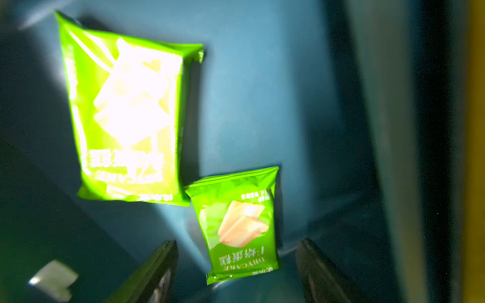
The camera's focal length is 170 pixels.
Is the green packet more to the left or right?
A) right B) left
B
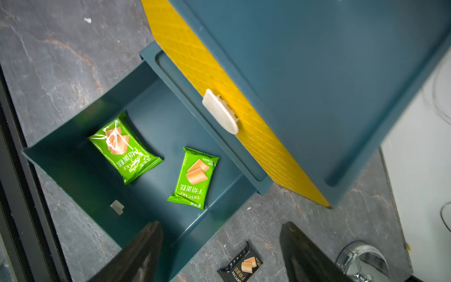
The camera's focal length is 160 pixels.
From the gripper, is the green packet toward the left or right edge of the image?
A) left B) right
A
